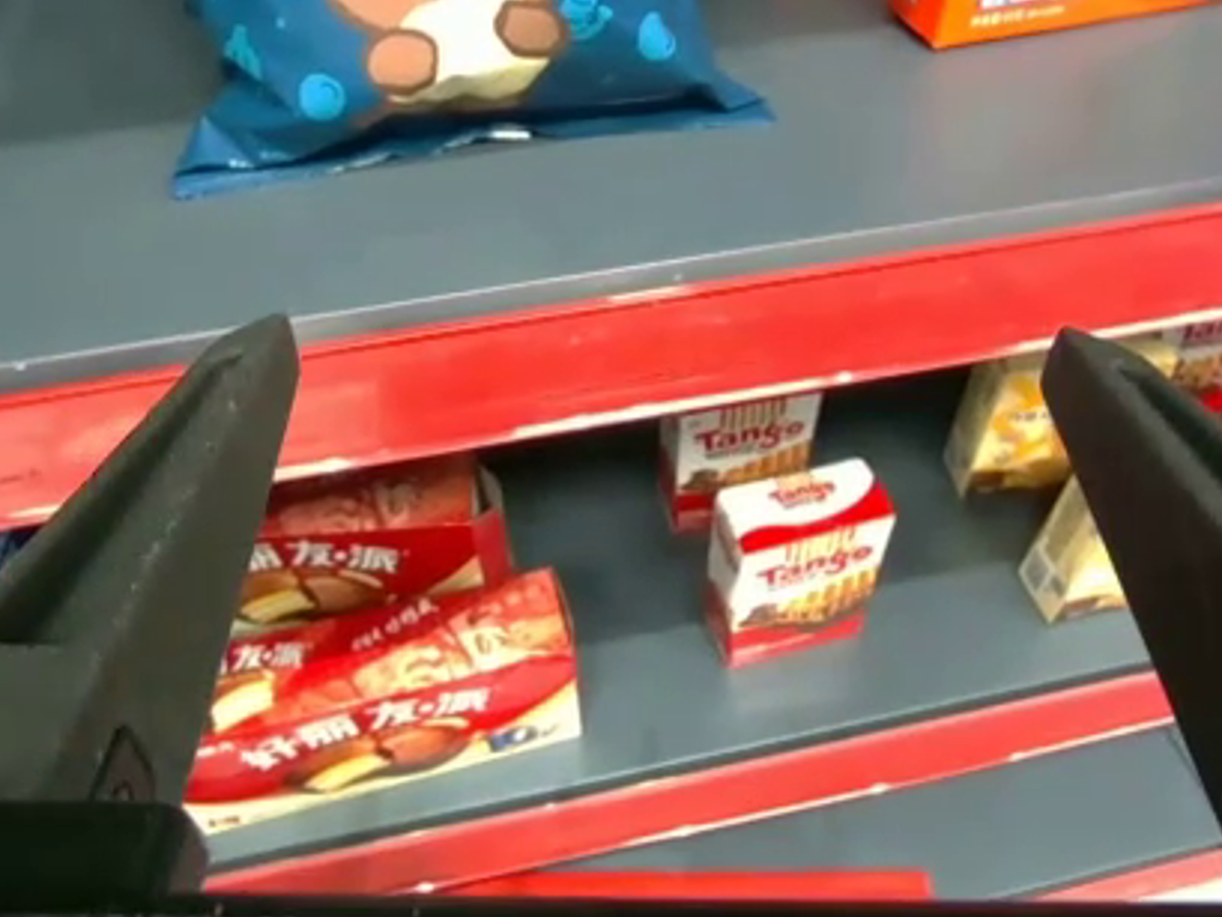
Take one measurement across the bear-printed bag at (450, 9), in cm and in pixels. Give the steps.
Actual size ≈ 16.8 cm
Edge pixels: (204, 19), (693, 1)
Size in the image = √((693 - 204)² + (19 - 1)²) = 489 px
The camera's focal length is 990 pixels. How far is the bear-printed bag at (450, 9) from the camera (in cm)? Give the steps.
Depth = focal length × actual size / size in the image = 990 × 16.8 / 489 = 34.0 cm
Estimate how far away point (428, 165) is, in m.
0.36
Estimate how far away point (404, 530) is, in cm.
61.7
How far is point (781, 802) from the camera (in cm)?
66.3
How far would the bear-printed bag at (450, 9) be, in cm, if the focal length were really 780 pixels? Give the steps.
Depth = focal length × actual size / size in the image = 780 × 16.8 / 489 = 26.8 cm
